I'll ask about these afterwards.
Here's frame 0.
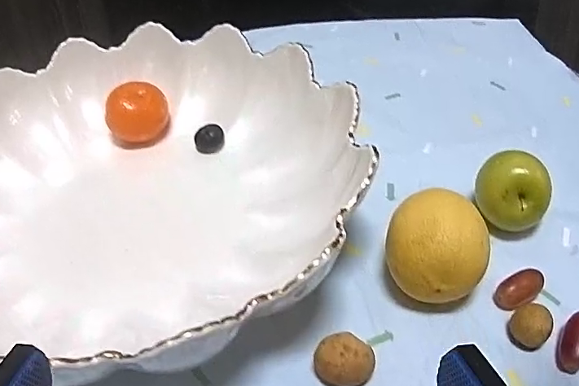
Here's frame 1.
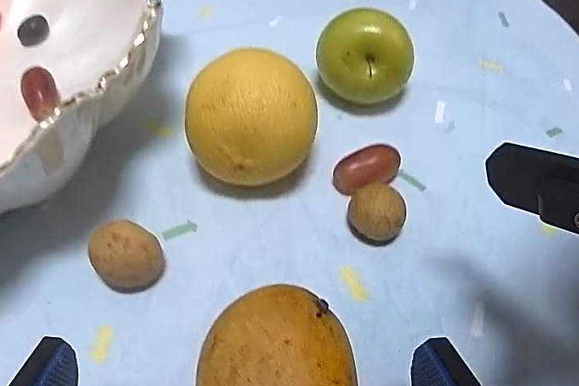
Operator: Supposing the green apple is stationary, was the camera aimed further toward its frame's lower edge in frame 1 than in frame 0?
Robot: yes
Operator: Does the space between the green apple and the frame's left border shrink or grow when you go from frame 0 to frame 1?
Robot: shrink
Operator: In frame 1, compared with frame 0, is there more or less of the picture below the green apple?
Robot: more
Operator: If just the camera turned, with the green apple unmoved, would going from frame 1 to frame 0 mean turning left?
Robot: yes
